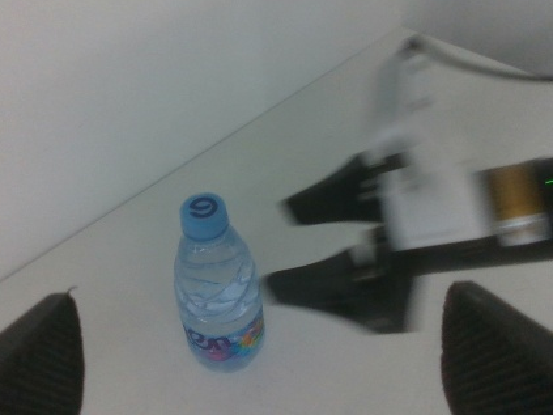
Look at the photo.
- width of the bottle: 6.1 centimeters
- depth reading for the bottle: 40.9 centimeters
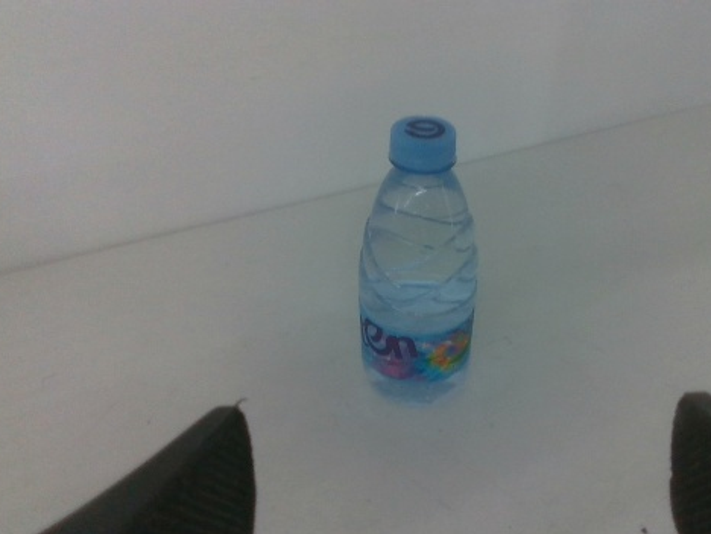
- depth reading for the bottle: 33.2 centimeters
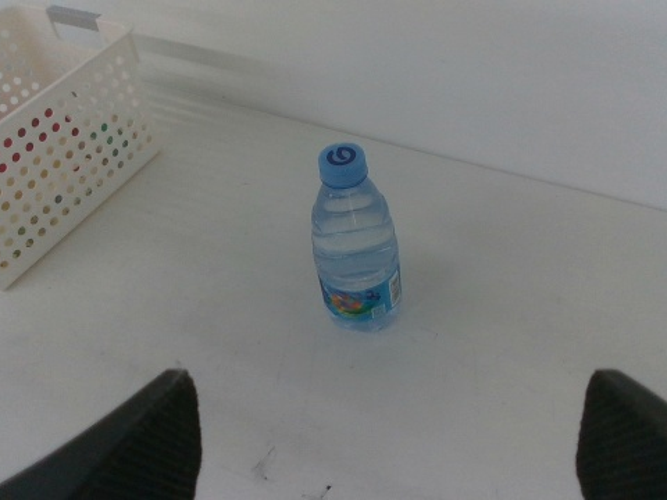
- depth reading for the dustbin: 53.7 centimeters
